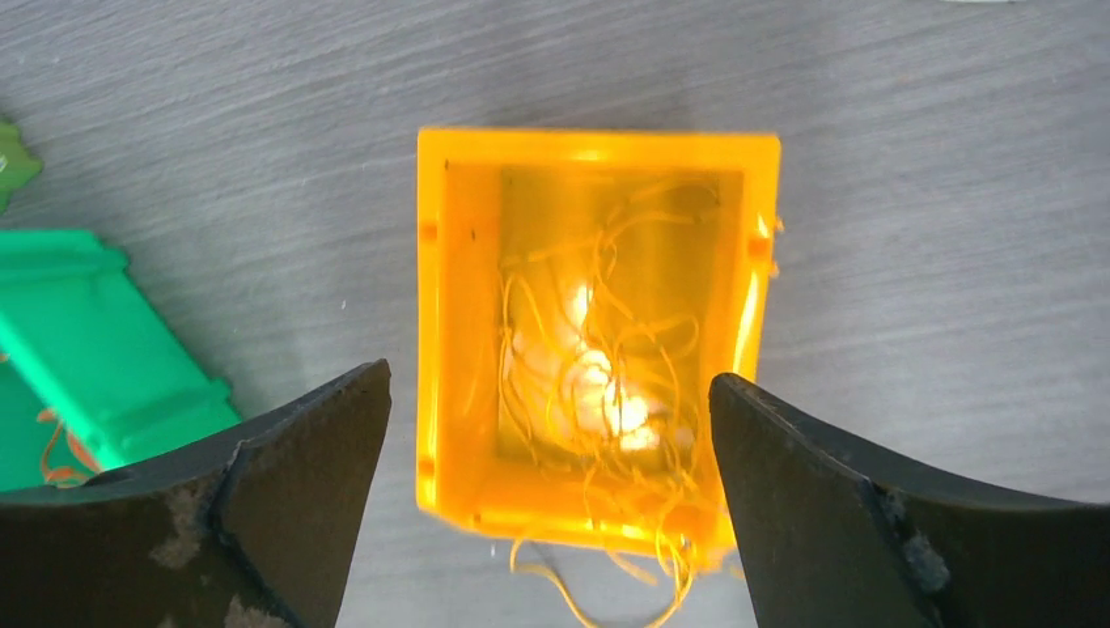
farther from lens, the green toy at (21, 166) or the green plastic bin at (102, 366): The green toy
the orange bin at (594, 241) depth value: 10.4 inches
the orange bin at (594, 241) width estimate: 4.6 inches
the green toy at (21, 166) to the green plastic bin at (102, 366) straight line: 5.3 inches
